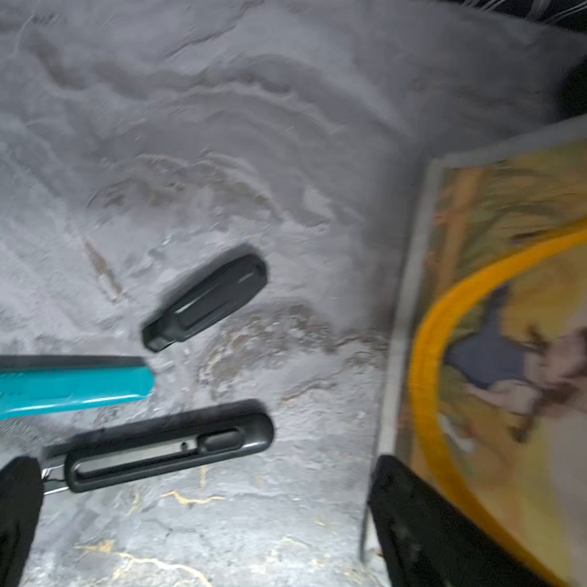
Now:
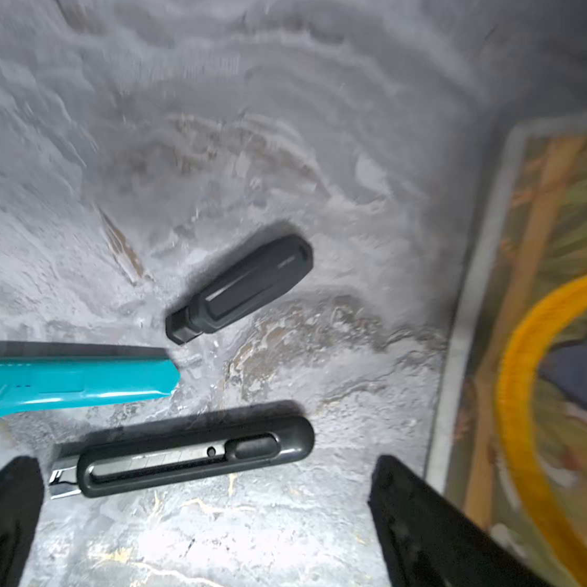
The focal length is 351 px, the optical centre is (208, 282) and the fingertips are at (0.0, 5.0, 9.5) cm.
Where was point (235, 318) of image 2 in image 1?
[202, 328]
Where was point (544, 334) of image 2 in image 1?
[444, 327]
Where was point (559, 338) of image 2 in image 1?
[459, 331]
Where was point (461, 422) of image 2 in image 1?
[403, 412]
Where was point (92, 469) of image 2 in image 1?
[78, 467]
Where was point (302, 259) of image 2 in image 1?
[259, 275]
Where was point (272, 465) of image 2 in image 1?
[238, 457]
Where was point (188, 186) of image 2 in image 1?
[160, 215]
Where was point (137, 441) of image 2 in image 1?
[118, 440]
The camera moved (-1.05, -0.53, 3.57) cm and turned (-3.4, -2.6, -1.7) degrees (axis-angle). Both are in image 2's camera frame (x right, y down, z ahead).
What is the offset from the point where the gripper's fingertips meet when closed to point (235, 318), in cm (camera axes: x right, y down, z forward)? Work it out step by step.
Match in image 1: (202, 328)
Lens distortion: small
With the camera's turn undone = (202, 328) rotated by (3.4, 2.6, 1.7) degrees = (217, 307)
Shift in x = 217 − 235 = -18 px
Pixels from centre = 217 − 208 = 9 px
Depth = (focal length × move right − pixels from centre × move ahead) / shift = (351 × (-1.05) − 9 × 3.57) / (-18) = (-368.55 − 32.13) / (-18) = -400.68 / (-18) = 22.3 cm
Right of the camera ≈ 1.7 cm
Down from the camera ≈ 2.1 cm
From the fingertips = (right, down, depth) − fingertips = (1.7, 2.1, 22.3) − (0.0, 5.0, 9.5) = (1.7, -2.9, 12.8) cm
Between the fingers? no
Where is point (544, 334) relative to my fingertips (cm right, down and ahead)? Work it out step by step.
Match in image 1: (444, 327)
Lens distortion: small
With the camera's turn undone = (444, 327) rotated by (3.4, 2.6, 1.7) degrees = (465, 314)
Shift in x = 465 − 544 = -79 px
Pixels from centre = 465 − 208 = 257 px
Depth = (focal length × move right − pixels from centre × move ahead) / shift = (351 × (-1.05) − 257 × 3.57) / (-79) = (-368.55 − 917.49) / (-79) = -1286.04 / (-79) = 16.3 cm
Right of the camera ≈ 15.7 cm
Down from the camera ≈ 2.3 cm
From the fingertips = (right, down, depth) − fingertips = (15.7, 2.3, 16.3) − (0.0, 5.0, 9.5) = (15.7, -2.7, 6.8) cm
Between the fingers? no
